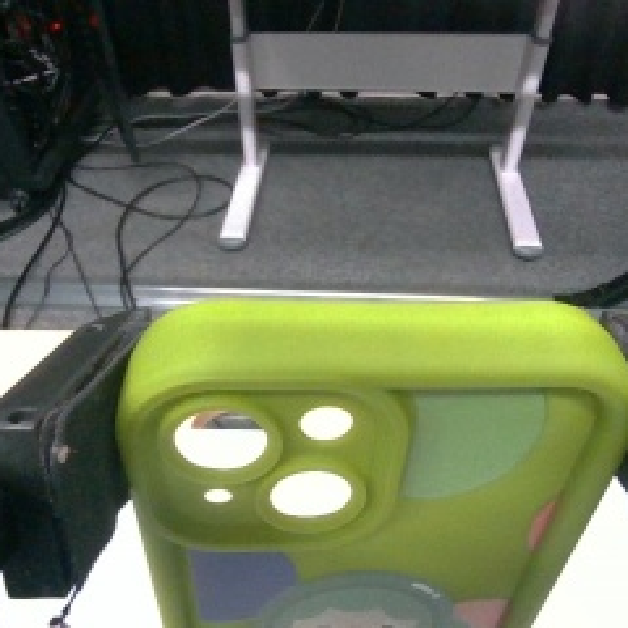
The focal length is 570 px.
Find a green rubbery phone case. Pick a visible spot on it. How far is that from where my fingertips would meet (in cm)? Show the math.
Where the fingertips would meet: at (357, 345), depth ~ 11.2 cm
Green rubbery phone case: at (372, 446), depth ~ 7.8 cm
Forward = object depth - fingertip depth = 7.8 - 11.2 = -3.4 cm
Right of the fingertips ~ -0.1 cm
Down from the fingertips ~ 1.2 cm
Straight-line distance = sqrt(forward**2 + right**2 + down**2) = sqrt((-3.4)**2 + (-0.1)**2 + 1.2**2) = 3.6 cm
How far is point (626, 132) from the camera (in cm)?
187.7
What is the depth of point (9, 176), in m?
1.478
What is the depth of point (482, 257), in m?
1.443
